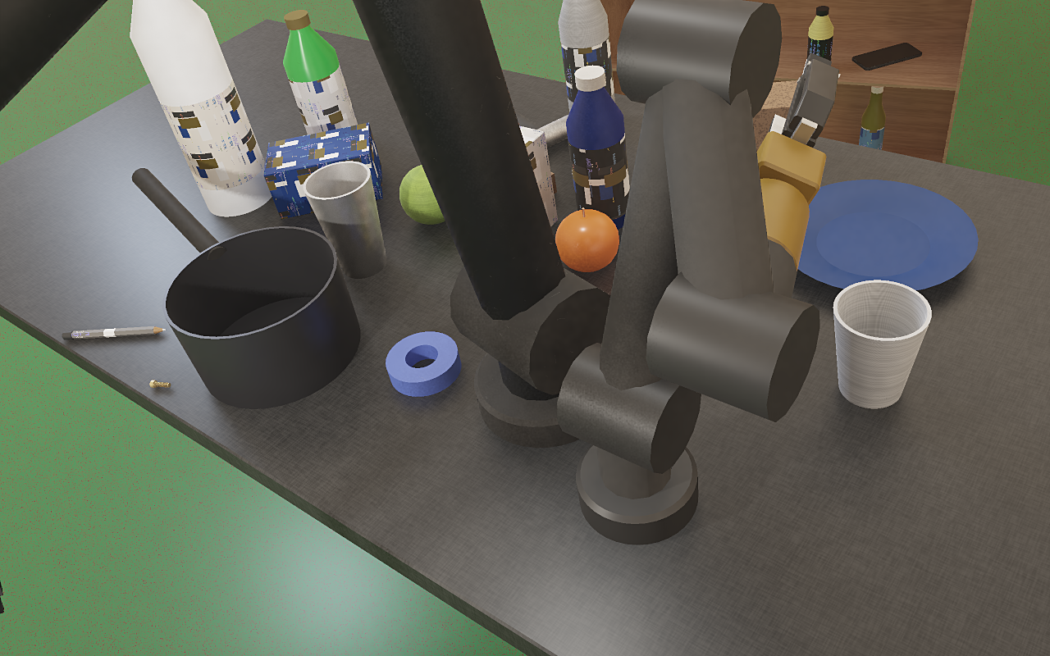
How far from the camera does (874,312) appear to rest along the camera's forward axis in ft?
2.500

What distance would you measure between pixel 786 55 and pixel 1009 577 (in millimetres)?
1985

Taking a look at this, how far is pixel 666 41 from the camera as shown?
0.549 m

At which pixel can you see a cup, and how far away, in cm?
(874, 358), 71.4 cm

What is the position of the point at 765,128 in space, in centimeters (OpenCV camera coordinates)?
(26.5, -22.0, 99.7)

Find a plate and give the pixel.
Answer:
(885,235)

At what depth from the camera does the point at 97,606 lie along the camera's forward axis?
1.778 metres

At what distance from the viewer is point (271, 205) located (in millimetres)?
1149

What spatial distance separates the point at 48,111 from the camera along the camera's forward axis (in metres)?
3.583

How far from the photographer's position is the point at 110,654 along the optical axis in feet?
5.549

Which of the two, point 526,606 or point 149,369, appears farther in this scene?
point 149,369

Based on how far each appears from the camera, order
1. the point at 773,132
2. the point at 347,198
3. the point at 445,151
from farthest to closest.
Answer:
the point at 347,198
the point at 773,132
the point at 445,151

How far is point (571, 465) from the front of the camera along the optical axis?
0.764 meters

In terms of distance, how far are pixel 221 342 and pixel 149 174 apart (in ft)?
0.988

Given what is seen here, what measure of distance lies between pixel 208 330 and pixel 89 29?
394.9 centimetres

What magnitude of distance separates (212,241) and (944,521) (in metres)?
0.721

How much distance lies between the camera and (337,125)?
3.916ft

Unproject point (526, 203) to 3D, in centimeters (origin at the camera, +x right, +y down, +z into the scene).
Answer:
(0.1, -8.8, 64.4)

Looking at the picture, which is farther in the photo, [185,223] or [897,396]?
[185,223]
